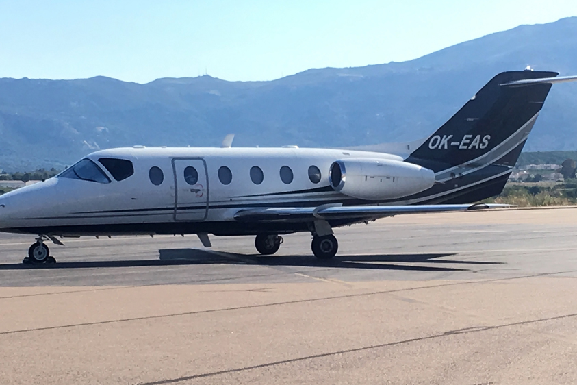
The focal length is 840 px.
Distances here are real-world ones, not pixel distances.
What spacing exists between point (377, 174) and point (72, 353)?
1367 centimetres

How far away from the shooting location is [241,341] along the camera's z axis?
30.1 ft

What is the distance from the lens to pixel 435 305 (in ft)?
38.2

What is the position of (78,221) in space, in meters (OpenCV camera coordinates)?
(-4.51, 0.62, 18.05)

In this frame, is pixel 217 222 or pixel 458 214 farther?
pixel 458 214

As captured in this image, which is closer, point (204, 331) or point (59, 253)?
point (204, 331)

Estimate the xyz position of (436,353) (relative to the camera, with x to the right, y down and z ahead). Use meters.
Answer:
(1.52, 1.65, 8.63)

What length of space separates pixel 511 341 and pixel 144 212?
37.1ft

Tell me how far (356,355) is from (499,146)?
15.5 meters

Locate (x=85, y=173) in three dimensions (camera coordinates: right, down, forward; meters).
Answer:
(-4.53, -0.42, 18.69)

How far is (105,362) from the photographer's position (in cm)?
814

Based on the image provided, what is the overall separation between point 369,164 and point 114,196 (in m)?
6.58

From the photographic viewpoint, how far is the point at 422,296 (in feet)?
41.1

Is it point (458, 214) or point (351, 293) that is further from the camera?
point (458, 214)

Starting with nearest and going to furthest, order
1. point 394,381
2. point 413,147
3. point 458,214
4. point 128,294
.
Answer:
point 394,381 < point 128,294 < point 413,147 < point 458,214

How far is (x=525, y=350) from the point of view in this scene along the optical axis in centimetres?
878

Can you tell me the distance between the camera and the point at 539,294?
41.5 feet

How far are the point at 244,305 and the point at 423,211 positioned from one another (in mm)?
8319

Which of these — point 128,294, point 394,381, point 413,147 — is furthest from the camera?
point 413,147

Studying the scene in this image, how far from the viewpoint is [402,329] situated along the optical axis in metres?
9.87

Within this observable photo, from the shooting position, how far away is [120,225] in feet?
61.2

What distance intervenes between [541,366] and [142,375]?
12.4 ft

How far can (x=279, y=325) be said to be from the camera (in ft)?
33.1
